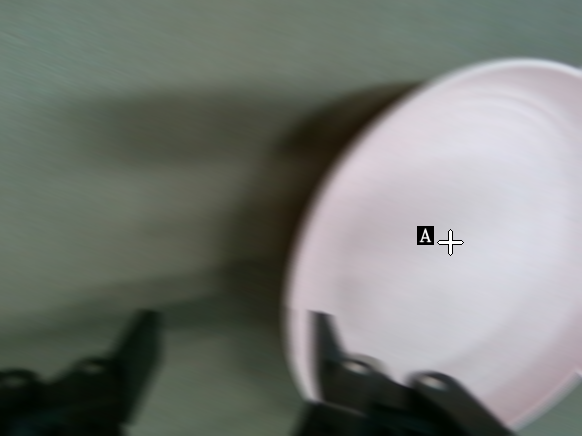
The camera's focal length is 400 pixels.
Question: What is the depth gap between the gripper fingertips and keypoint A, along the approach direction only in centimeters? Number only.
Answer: 4.2

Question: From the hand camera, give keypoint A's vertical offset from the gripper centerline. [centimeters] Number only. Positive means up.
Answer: 3.4

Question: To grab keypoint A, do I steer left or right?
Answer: right

